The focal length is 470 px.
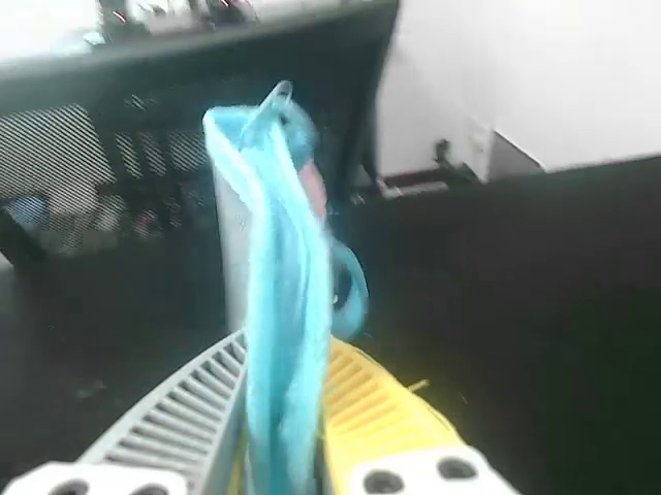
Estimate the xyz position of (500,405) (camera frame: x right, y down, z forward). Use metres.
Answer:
(0.124, 0.113, 0.322)

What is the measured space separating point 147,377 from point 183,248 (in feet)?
0.611

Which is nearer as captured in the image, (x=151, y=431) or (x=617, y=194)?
(x=151, y=431)

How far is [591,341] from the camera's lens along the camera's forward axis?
0.358m

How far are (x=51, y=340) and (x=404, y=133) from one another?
54.88 inches

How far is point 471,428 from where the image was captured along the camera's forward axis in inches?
12.20

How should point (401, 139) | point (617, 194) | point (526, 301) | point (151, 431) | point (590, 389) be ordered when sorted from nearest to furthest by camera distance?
point (151, 431) → point (590, 389) → point (526, 301) → point (617, 194) → point (401, 139)

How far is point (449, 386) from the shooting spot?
33.8 centimetres

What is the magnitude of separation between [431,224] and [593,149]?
62.9 centimetres

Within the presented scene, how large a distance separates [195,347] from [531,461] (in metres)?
0.263

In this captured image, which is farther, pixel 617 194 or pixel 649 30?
pixel 649 30

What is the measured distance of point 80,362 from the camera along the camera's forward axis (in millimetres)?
402

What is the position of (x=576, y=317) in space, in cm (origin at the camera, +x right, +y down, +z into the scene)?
(20.8, 6.1, 38.0)

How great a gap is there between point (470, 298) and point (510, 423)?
0.123 metres

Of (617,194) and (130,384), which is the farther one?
(617,194)

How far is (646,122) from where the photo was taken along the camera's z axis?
0.801 metres

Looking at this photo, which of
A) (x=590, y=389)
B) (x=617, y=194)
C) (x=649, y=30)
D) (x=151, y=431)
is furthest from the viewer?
(x=649, y=30)

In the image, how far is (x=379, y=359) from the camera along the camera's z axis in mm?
365

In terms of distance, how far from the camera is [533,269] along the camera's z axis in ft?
1.422

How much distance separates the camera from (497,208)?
0.524 m

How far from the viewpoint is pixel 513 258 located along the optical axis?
45.0 centimetres

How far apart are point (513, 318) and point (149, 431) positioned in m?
0.359

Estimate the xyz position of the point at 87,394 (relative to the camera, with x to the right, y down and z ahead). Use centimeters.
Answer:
(-18.2, 12.1, 37.2)
